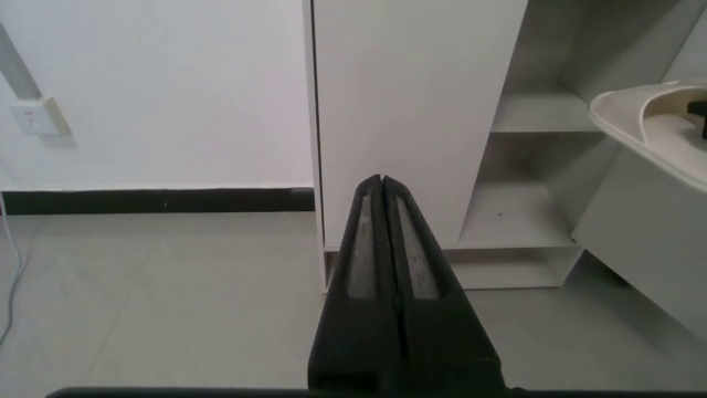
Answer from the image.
the surface at (222,215) observed depth = 796mm.
camera depth of the surface at (270,240) = 751mm.
Euclidean the surface at (439,176)–the surface at (270,240) = 403mm.
the surface at (274,127) z-depth = 700mm.
the surface at (43,178) z-depth = 743mm.
